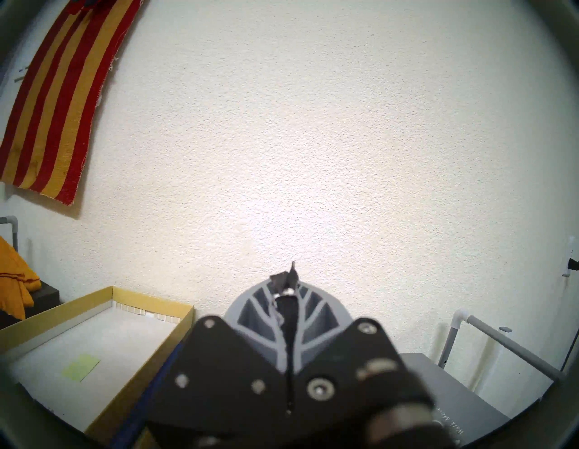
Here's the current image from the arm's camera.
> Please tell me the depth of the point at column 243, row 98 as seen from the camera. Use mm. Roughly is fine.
340mm
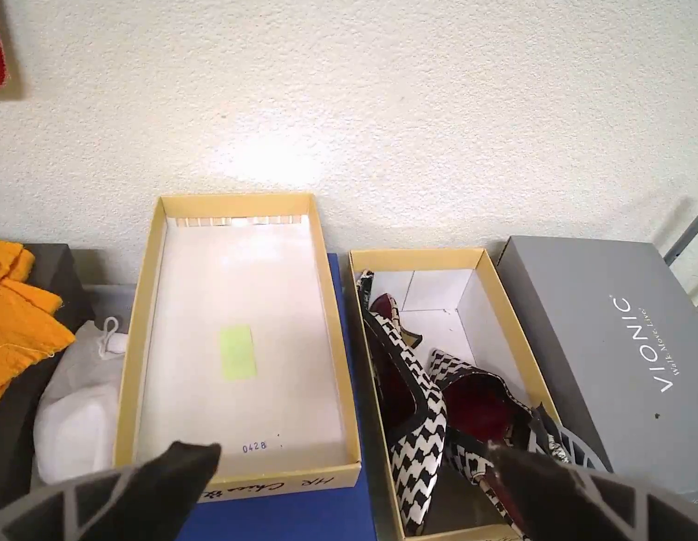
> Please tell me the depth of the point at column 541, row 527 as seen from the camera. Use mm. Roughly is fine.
85mm
